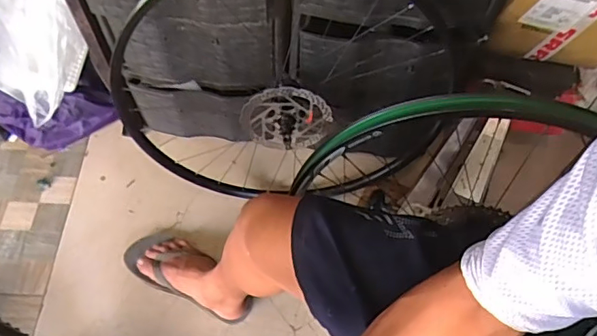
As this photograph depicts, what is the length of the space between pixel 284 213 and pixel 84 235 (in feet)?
2.29

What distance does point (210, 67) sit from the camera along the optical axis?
3.218 ft

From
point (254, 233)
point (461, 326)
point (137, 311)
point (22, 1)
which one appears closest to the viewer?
point (461, 326)

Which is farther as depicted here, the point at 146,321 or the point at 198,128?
the point at 198,128

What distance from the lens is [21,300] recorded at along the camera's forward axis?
3.389 feet

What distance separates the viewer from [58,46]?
0.93 meters

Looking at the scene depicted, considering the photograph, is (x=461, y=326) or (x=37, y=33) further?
(x=37, y=33)

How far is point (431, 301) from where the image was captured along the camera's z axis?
1.439ft

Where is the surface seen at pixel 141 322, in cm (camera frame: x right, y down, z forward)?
(-31.1, 30.3, 102.3)

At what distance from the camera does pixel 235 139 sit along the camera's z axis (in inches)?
46.52

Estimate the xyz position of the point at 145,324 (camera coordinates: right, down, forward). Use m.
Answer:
(-0.303, 0.308, 1.022)

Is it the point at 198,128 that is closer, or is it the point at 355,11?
the point at 355,11

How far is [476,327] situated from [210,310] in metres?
0.69

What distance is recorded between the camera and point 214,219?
1130 mm

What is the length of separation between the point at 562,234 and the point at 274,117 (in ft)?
1.94

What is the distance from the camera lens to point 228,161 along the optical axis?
3.843ft

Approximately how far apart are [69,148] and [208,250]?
0.42 metres

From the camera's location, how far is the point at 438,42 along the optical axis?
0.82 meters

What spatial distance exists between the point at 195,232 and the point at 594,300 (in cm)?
87.8

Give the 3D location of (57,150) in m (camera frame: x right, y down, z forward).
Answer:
(-0.556, -0.042, 1.185)

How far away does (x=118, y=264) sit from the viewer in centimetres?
109.0

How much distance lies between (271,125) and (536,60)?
1.853 ft

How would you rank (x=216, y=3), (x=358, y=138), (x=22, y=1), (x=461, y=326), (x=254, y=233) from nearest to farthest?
(x=461, y=326) < (x=254, y=233) < (x=358, y=138) < (x=216, y=3) < (x=22, y=1)
